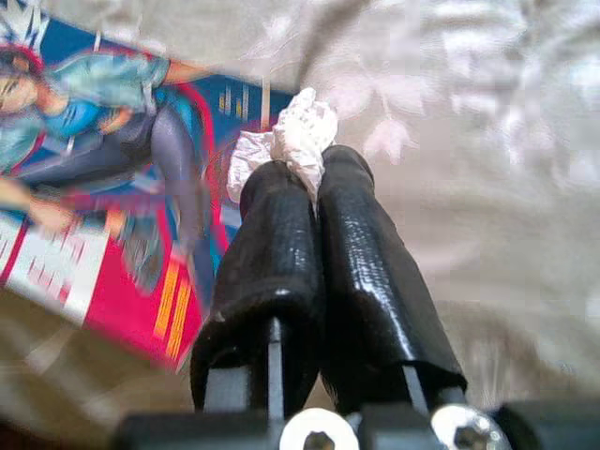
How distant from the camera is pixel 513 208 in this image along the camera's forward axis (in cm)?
18.1

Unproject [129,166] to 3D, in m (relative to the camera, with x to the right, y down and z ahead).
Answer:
(-0.081, -0.025, 0.179)

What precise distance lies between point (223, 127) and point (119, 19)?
10.3cm

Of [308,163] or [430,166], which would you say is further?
[430,166]

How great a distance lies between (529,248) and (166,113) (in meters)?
0.189

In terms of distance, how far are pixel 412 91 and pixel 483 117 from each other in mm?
41

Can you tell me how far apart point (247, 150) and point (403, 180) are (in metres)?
0.105

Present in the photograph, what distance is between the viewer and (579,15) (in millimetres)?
228

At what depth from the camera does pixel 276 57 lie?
21.8 centimetres

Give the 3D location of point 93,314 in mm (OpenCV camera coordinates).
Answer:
(-92, 43, 167)

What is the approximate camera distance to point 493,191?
0.185 metres

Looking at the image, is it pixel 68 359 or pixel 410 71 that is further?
pixel 410 71

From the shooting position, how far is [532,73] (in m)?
0.213

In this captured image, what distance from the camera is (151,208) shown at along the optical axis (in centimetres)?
17.2

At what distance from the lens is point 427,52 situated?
0.723 feet

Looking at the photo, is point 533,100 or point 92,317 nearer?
point 92,317

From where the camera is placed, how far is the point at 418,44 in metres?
0.223
